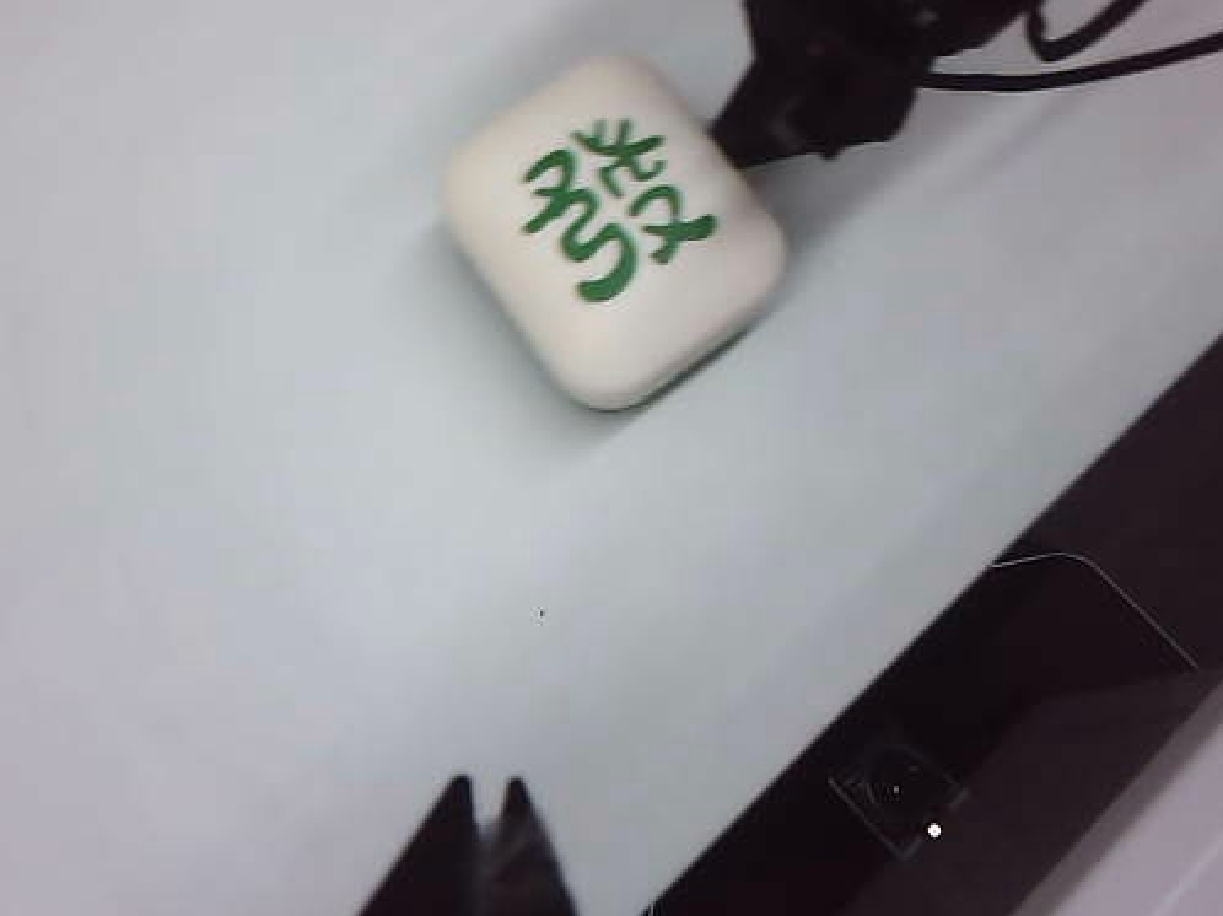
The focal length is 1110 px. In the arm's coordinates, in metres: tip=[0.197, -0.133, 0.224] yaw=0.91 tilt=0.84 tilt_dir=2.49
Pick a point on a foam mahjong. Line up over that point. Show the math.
Foam mahjong: pixel (612, 227)
Going straight down, the gripper lands at: (564, 773)
Gap right in the picture ≈ 0.012 m
Gap up in the picture ≈ 0.173 m
Picture right, in the arm's axes = (cos(yaw), sin(yaw)) = (cos(0.91), sin(0.91)) = (0.614, 0.790)
Picture up, in the arm's axes = (-sin(yaw), cos(yaw)) = (-0.790, 0.614)
Move = gap right × picture right + gap up × picture up = 0.012 × (0.614, 0.790) + 0.173 × (-0.790, 0.614) = (-0.129, 0.116) m
Goal = tip + move = (0.197, -0.133) + (-0.129, 0.116) = (0.068, -0.017) m
Length of the move = √((-0.129)² + 0.116²) = 0.173 m
Lined up before moving (within 0.02 m)? 0.173 ≥ 0.02, so no
